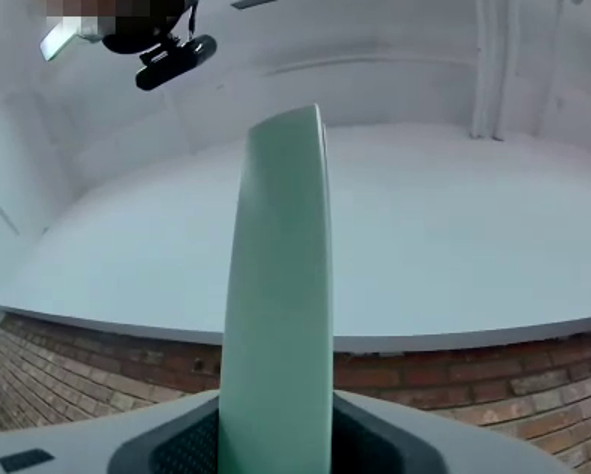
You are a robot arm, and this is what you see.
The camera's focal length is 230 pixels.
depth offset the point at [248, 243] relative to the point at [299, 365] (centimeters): 2.5
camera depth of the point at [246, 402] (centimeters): 7.4
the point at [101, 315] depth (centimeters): 59.9
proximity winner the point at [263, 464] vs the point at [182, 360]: point at [263, 464]
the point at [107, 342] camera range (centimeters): 66.5
